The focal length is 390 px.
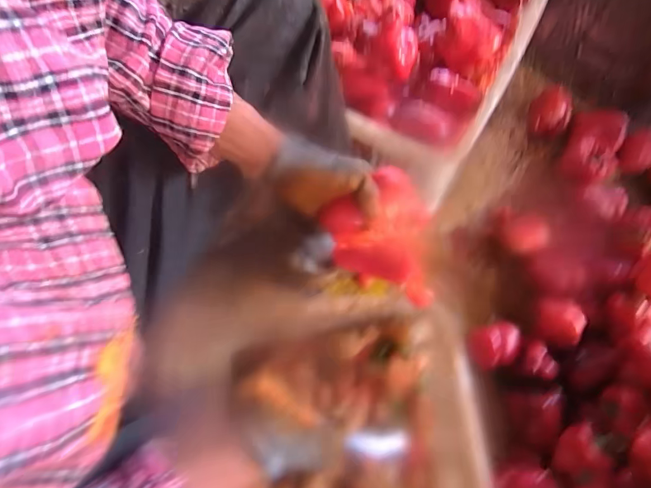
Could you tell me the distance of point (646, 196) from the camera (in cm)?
77.4

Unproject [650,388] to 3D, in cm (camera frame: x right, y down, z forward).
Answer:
(47.4, 21.1, 54.7)

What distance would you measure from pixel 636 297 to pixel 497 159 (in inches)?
14.69

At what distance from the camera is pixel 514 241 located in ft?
2.37

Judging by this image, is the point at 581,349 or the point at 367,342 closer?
the point at 367,342

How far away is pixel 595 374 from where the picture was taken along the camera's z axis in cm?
63.9

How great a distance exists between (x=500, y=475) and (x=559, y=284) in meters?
0.32

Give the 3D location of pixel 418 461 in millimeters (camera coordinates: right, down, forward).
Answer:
(127, 294, 526)

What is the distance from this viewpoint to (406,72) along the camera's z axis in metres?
0.60

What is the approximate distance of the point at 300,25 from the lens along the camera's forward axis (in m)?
0.38

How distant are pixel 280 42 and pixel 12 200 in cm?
26.8

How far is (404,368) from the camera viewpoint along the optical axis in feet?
1.88

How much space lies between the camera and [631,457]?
0.52 m

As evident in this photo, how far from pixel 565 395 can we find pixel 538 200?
365 mm

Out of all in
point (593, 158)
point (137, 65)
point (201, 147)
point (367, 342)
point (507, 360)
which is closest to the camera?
point (137, 65)

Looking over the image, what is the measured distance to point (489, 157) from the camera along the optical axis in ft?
2.75

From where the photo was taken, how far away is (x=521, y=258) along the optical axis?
2.302ft

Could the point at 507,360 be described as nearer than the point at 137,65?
No

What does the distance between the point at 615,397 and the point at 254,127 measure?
0.66 meters

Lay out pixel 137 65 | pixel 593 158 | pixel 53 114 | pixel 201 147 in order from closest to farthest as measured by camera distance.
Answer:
pixel 53 114 → pixel 137 65 → pixel 201 147 → pixel 593 158

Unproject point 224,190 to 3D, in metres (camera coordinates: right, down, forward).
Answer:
(-0.100, -0.054, 0.402)

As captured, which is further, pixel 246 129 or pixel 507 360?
pixel 507 360

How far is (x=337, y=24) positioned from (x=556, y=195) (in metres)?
0.53
